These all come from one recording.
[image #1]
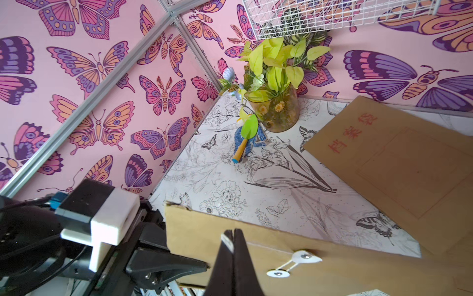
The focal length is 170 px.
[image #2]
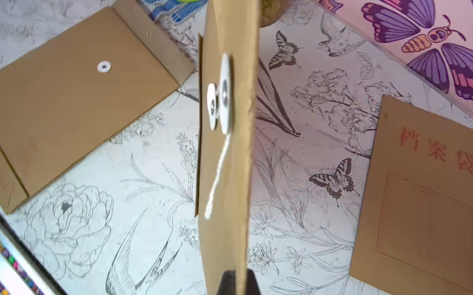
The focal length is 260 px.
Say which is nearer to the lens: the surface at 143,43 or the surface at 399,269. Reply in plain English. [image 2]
Of the surface at 399,269 and the surface at 143,43, the one nearer the lens is the surface at 399,269.
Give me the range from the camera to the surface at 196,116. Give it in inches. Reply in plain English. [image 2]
The depth of the surface at 196,116 is 19.4 inches.
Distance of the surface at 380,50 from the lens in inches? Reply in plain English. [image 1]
From the lens, the surface at 380,50 is about 16.0 inches away.
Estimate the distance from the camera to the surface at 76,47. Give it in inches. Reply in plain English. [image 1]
The camera sees the surface at 76,47 at a depth of 21.6 inches.
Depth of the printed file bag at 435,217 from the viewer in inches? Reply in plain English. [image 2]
The camera sees the printed file bag at 435,217 at a depth of 18.2 inches.
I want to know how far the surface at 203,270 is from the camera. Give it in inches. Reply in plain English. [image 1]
Seen from the camera, the surface at 203,270 lies at a depth of 7.4 inches.
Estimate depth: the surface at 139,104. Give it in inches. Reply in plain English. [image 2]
The surface at 139,104 lies at roughly 19.1 inches from the camera.
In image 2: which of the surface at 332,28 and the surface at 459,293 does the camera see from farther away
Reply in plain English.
Of the pair the surface at 332,28 and the surface at 459,293, the one farther out is the surface at 332,28.
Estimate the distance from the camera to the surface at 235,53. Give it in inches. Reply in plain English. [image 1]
The estimated depth of the surface at 235,53 from the camera is 27.8 inches.
